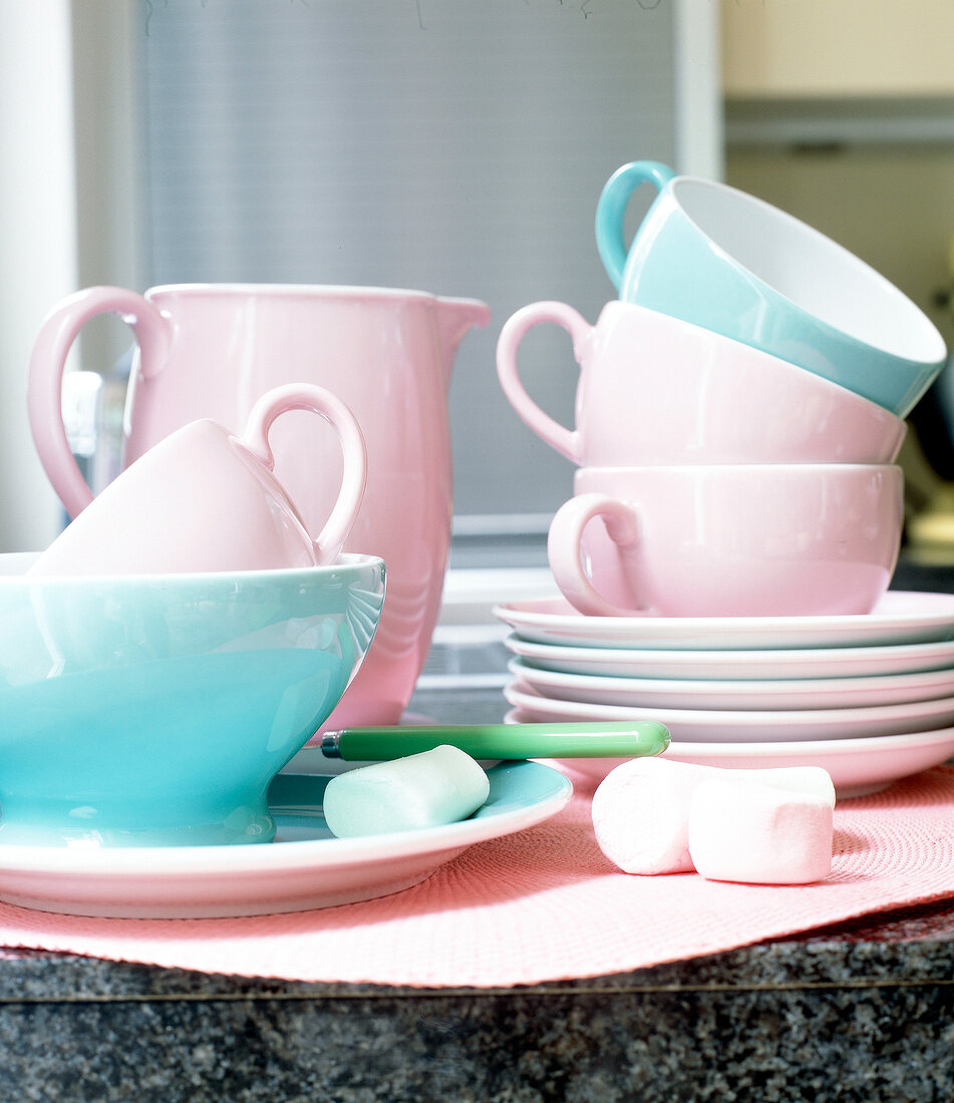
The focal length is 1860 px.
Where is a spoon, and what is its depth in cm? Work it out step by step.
Location: (503, 740)
Opposite edges: (321, 743), (668, 737)
Size in pixels = √((668 - 321)² + (743 - 737)²) = 347 px
Physical size ≈ 9.1 cm
Depth = focal length · physical size / size in pixels = 1860 · 9.1 / 347 = 48.8 cm
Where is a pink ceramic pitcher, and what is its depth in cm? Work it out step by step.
Location: (264, 357)
Opposite edges: (91, 288), (449, 539)
Size in pixels = √((449 - 91)² + (539 - 288)²) = 437 px
Physical size ≈ 13.0 cm
Depth = focal length · physical size / size in pixels = 1860 · 13.0 / 437 = 55.3 cm
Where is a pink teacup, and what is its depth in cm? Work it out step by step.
Location: (689, 397)
Opposite edges: (498, 361), (901, 437)
Size in pixels = √((901 - 498)² + (437 - 361)²) = 410 px
Physical size ≈ 12.3 cm
Depth = focal length · physical size / size in pixels = 1860 · 12.3 / 410 = 55.8 cm
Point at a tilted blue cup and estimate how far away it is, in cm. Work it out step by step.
Location: (767, 284)
Opposite edges: (599, 201), (940, 370)
Size in pixels = √((940 - 599)² + (370 - 201)²) = 381 px
Physical size ≈ 11.8 cm
Depth = focal length · physical size / size in pixels = 1860 · 11.8 / 381 = 57.6 cm
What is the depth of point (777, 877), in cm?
44.1
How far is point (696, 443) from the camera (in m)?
0.553
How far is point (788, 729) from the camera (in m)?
0.509
